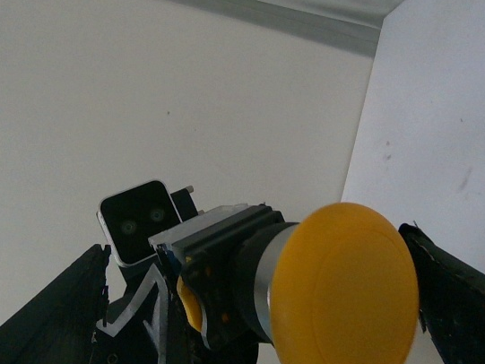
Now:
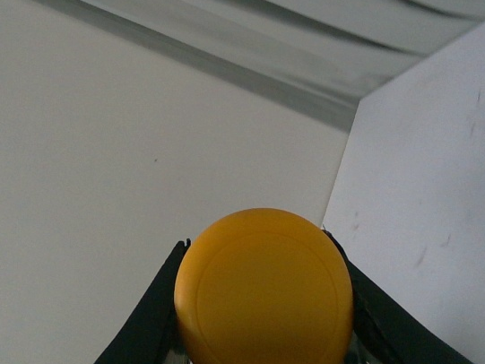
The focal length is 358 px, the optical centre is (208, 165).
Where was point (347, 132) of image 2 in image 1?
[371, 56]
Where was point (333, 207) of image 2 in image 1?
[362, 140]
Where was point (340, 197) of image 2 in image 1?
[368, 128]
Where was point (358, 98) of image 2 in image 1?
[381, 15]
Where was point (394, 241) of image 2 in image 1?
[432, 167]
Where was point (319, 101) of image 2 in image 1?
[338, 26]
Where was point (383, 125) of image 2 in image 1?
[412, 41]
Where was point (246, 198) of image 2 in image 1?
[267, 141]
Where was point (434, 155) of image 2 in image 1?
[476, 64]
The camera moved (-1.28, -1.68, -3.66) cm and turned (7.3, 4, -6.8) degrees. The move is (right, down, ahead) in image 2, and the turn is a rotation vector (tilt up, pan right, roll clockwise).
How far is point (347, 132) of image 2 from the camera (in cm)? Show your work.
In image 1: (371, 56)
Lens distortion: small
Without the rotation = (371, 56) rotated by (-7.3, -4, 6.8) degrees = (346, 124)
Disparity in y = 124 - 132 = -8 px, too small to triangulate
Depth by eye ≈ 89.8 cm
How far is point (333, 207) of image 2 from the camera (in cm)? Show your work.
In image 1: (362, 140)
Lens distortion: small
Without the rotation = (362, 140) rotated by (-7.3, -4, 6.8) degrees = (333, 202)
Disparity in y = 202 - 207 = -5 px, too small to triangulate
Depth by eye ≈ 83.2 cm
